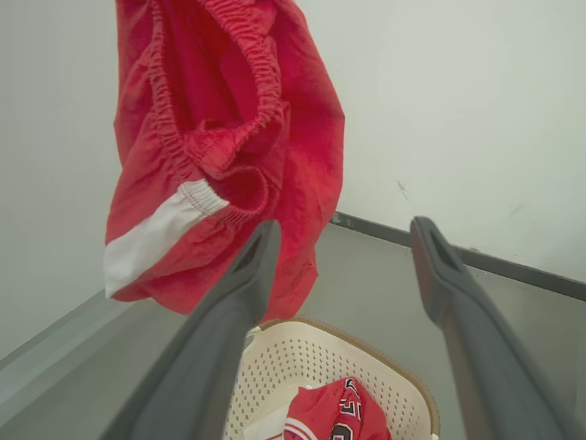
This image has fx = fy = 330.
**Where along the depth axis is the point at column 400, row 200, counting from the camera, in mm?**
849mm

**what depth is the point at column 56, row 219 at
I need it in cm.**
69.5cm

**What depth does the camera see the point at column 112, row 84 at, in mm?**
705mm

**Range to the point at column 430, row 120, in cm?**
69.4cm

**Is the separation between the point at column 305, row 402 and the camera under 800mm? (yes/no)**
yes

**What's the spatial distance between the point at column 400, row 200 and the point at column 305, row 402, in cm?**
54.0cm

